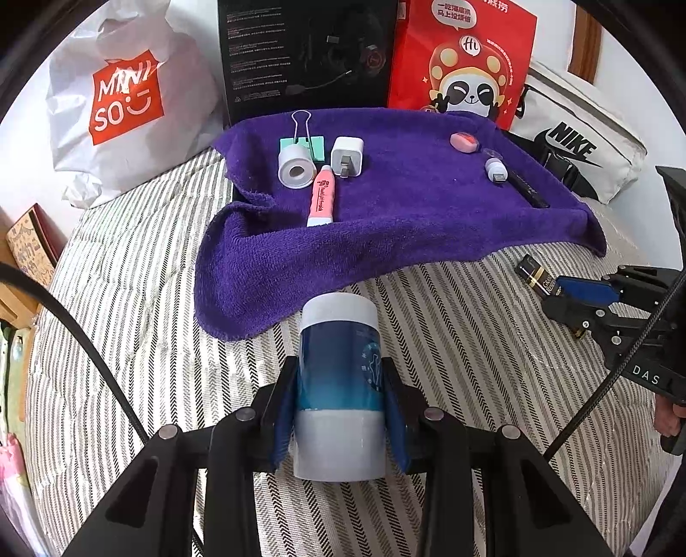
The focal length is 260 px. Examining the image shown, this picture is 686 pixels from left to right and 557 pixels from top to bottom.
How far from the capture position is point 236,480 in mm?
50

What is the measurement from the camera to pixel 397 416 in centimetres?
8.0

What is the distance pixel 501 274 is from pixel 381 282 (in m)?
0.092

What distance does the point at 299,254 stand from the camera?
0.126m

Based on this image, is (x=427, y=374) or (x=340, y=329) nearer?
(x=340, y=329)

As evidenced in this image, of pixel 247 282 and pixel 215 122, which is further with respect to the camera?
pixel 215 122

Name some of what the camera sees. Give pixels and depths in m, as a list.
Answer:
- binder clip [315, 145]: 0.215 m
- tube [338, 385]: 0.090 m
- towel [420, 223]: 0.135 m
- pen [322, 197]: 0.173 m

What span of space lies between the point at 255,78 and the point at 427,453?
14.10 inches

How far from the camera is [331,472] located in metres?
0.078

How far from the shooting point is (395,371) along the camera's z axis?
102mm

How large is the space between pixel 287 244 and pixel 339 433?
0.283 feet

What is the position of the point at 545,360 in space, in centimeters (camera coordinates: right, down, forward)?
(13.2, 4.0, 12.7)

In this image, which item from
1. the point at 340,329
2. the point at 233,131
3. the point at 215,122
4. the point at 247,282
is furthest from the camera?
the point at 215,122

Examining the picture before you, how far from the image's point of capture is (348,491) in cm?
9.3

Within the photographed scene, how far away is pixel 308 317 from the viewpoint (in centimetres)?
10.7

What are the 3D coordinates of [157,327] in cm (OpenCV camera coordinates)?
(-11.2, 1.9, 13.4)

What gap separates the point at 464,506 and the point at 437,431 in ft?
0.092

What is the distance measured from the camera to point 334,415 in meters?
0.085
